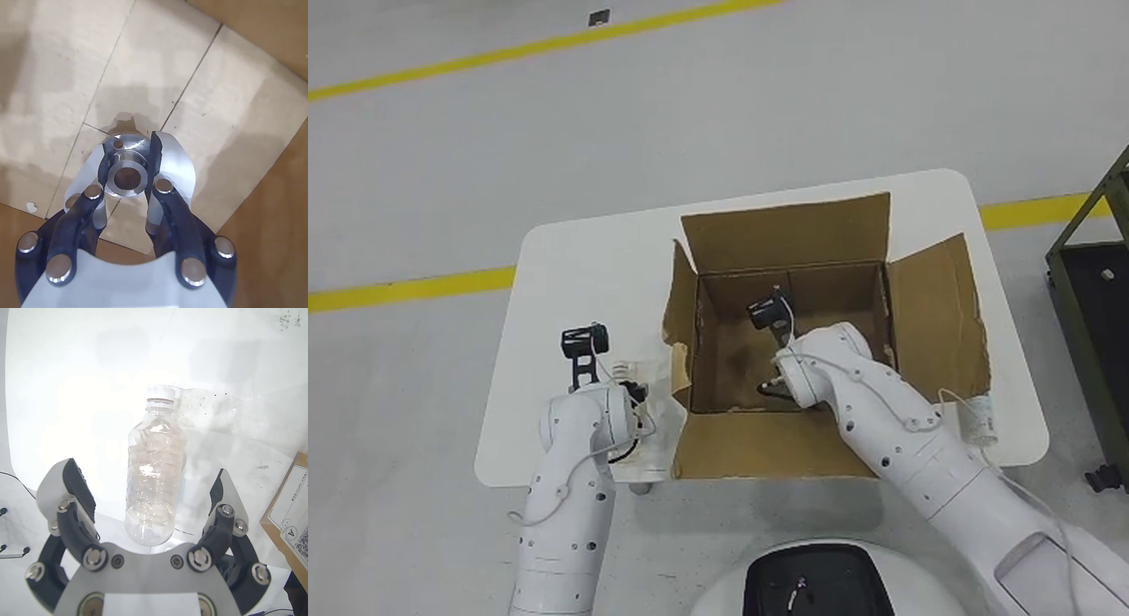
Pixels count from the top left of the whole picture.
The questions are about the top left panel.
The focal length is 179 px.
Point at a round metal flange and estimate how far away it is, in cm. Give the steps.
Position in the image: (127, 177)
Edge pixels: (126, 133), (126, 197)
Apparent size = 197 − 133 = 64 px
Physical size ≈ 4.3 cm
Distance from the camera = focal length × physical size / apparent size = 179 × 4.3 / 64 = 12.0 cm
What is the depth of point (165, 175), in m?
0.098
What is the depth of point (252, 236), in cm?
15.0
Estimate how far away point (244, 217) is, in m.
0.166
